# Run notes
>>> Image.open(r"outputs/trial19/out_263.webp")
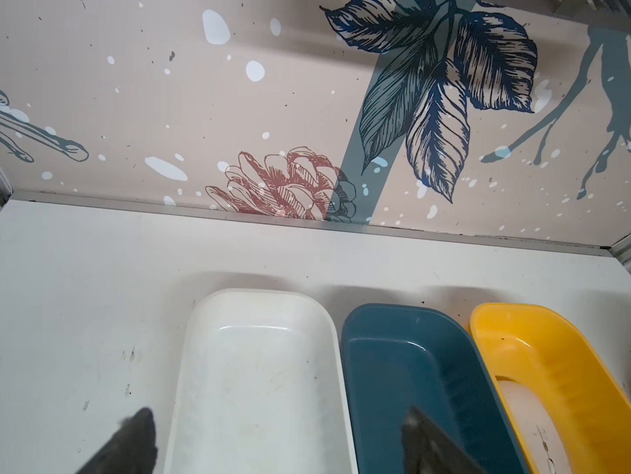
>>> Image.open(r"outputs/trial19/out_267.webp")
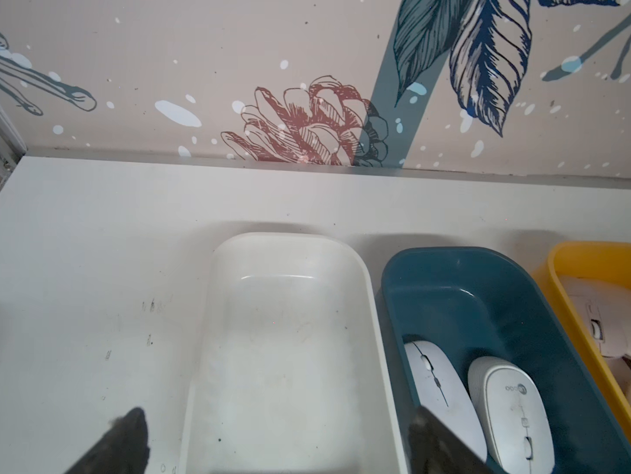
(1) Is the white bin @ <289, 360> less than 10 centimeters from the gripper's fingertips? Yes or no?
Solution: no
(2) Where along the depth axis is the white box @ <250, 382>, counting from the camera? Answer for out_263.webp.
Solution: Roughly 34.0 centimeters from the viewpoint.
